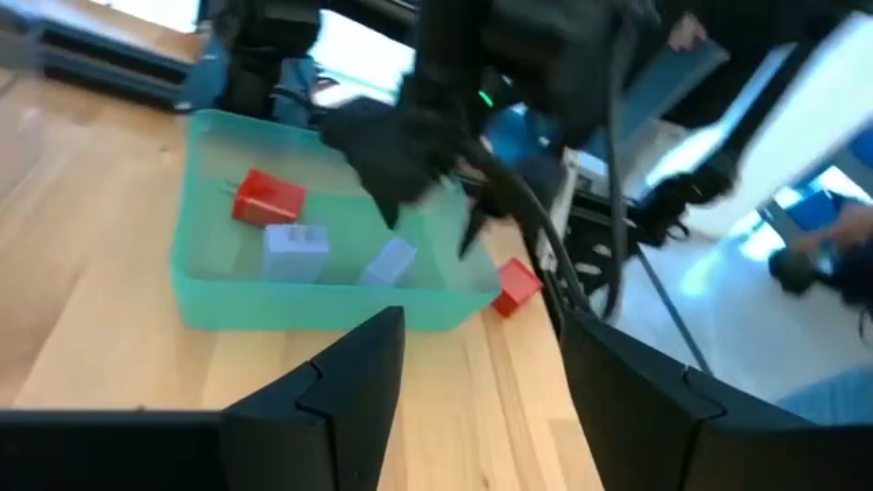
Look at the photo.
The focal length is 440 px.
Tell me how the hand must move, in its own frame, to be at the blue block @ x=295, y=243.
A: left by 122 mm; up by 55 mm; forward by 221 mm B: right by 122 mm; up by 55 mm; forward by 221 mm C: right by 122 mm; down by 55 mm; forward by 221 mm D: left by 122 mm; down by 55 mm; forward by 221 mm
D: left by 122 mm; down by 55 mm; forward by 221 mm
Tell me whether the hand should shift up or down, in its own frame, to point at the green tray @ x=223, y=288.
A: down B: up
A: down
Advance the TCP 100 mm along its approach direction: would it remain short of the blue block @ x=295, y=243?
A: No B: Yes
B: Yes
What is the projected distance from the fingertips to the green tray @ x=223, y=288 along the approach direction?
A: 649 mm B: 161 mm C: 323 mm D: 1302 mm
B: 161 mm
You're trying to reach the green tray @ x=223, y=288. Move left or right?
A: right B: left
B: left
